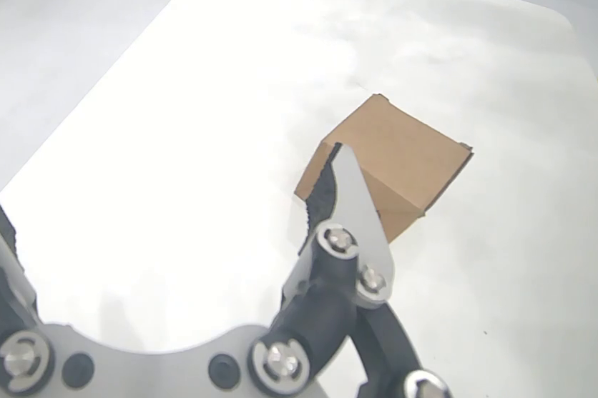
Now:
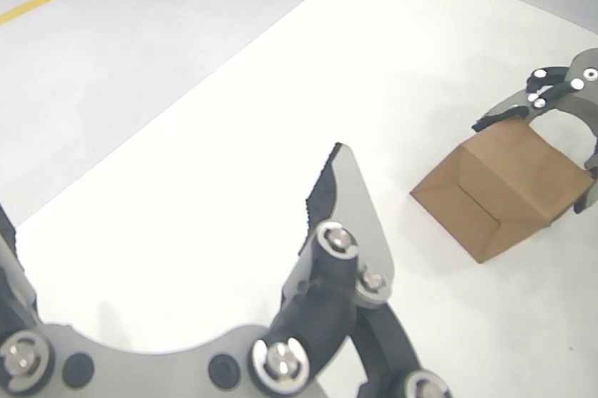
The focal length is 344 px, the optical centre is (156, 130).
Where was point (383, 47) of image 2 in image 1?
[249, 40]
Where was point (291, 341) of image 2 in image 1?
on the gripper
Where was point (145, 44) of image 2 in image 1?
[43, 67]
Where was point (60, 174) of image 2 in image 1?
out of view
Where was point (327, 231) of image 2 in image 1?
on the gripper
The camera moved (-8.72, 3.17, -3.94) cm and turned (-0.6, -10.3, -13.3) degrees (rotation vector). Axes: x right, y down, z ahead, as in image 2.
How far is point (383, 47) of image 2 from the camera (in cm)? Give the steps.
Match in image 1: (249, 40)
Lens distortion: too large to triangulate
Estimated depth ≈ 47.4 cm
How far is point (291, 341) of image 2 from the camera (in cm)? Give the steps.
Match in image 1: it moves with the camera, so can't triangulate
Estimated depth ≈ 6.1 cm
